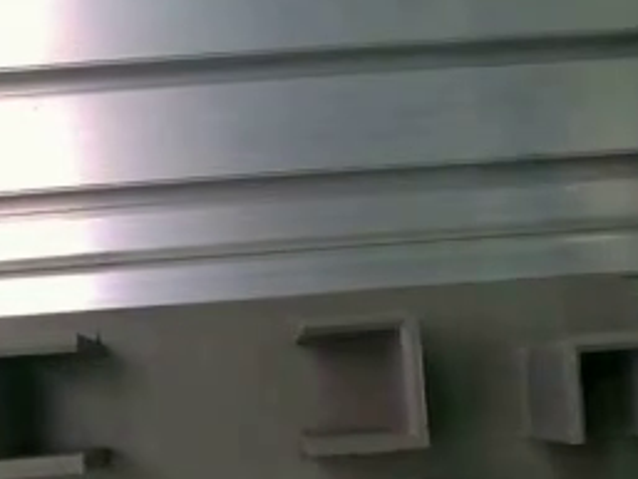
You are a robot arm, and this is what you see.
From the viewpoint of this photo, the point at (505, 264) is 0.320 m away.
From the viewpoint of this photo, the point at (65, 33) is 0.321 m away.
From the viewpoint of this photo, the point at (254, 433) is 0.300 m away.
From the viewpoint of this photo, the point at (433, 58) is 0.328 m away.
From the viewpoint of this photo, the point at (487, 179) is 0.324 m away.
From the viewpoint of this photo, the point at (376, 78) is 0.325 m away.
